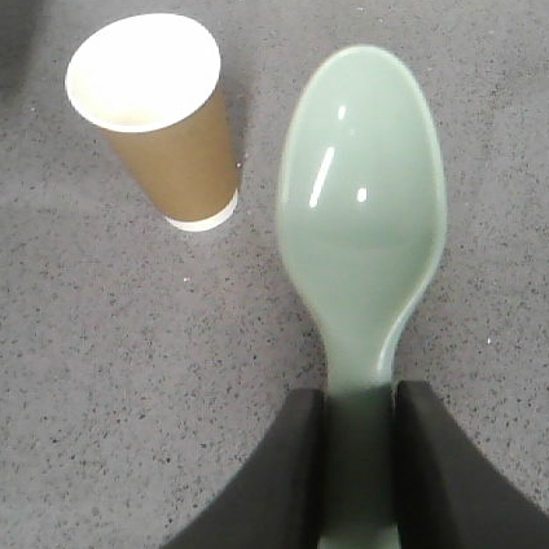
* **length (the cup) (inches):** 5
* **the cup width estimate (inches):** 3
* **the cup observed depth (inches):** 16
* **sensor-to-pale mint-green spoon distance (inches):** 6
